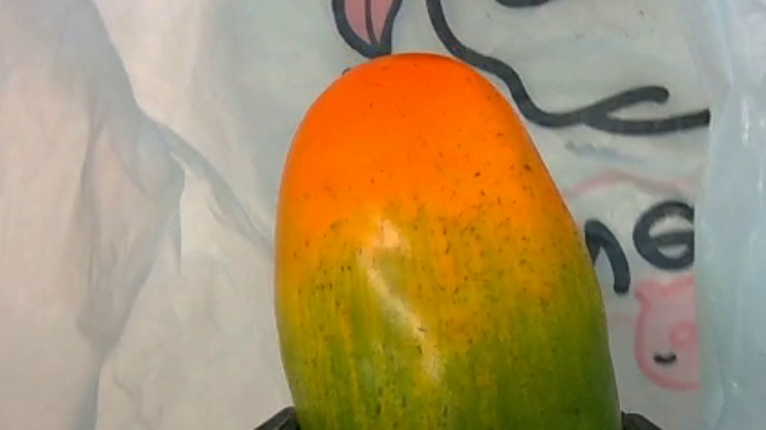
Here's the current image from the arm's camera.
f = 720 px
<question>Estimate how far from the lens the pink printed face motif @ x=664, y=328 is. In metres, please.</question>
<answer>Looks like 0.225 metres.</answer>
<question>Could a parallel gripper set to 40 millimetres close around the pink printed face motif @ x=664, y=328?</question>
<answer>Yes</answer>
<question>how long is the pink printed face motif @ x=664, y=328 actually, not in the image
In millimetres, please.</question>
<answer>Looks like 33 millimetres.</answer>
